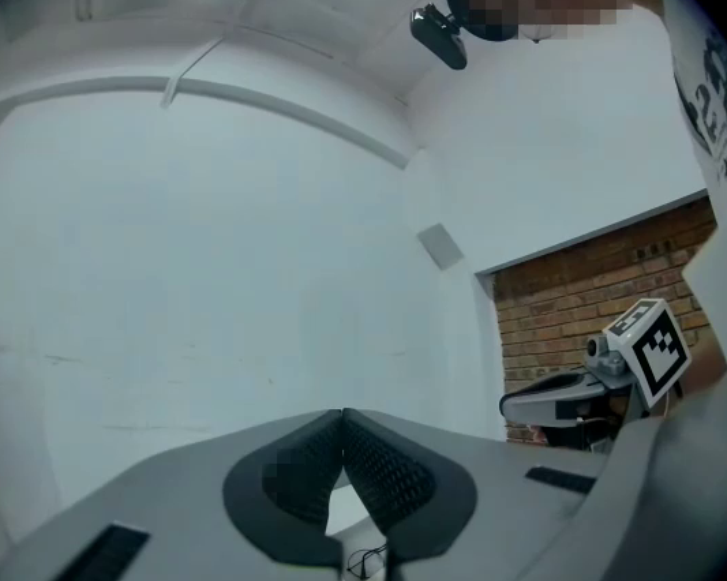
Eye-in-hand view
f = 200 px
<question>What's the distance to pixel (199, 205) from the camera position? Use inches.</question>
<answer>In this image, the depth of pixel (199, 205) is roughly 19.1in.</answer>
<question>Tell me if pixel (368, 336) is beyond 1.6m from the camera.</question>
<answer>No</answer>
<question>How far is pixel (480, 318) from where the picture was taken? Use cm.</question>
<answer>In this image, the depth of pixel (480, 318) is roughly 93.6cm.</answer>
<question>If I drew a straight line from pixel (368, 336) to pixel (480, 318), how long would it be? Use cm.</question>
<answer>The distance of pixel (368, 336) from pixel (480, 318) is about 59.4cm.</answer>
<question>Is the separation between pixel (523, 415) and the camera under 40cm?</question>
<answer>Yes</answer>
